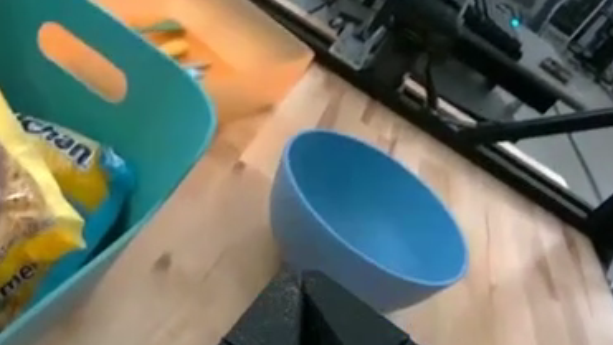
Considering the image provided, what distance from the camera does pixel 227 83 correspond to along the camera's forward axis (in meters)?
0.445

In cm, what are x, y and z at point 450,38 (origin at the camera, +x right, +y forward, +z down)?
(17.9, 70.9, -16.9)

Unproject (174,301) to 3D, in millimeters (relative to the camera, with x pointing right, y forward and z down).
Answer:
(-79, 309, 77)

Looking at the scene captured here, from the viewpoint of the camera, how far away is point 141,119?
0.281 meters

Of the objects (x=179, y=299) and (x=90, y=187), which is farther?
(x=179, y=299)

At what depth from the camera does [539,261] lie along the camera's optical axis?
0.627m

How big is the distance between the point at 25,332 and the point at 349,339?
165 millimetres

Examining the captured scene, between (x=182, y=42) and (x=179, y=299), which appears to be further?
(x=182, y=42)

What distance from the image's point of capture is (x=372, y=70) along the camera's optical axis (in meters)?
0.753

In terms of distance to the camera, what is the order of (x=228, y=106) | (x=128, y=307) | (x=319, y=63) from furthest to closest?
(x=319, y=63) > (x=228, y=106) > (x=128, y=307)

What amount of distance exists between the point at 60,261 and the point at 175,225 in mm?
146

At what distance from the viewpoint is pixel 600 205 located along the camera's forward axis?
77.0 centimetres

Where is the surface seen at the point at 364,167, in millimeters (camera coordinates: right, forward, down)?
(46, 446, -4)

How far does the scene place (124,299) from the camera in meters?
0.290

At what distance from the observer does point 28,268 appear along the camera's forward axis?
7.94 inches

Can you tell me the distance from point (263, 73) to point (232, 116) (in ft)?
0.167

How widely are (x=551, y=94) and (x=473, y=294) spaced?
2.669 ft

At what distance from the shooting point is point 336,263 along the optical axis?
32.7 cm

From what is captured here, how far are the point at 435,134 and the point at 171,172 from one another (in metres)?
0.557

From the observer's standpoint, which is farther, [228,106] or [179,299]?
[228,106]

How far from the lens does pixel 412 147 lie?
2.264ft

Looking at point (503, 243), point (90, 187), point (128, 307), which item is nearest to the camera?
point (90, 187)

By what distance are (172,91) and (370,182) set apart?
22.2 cm
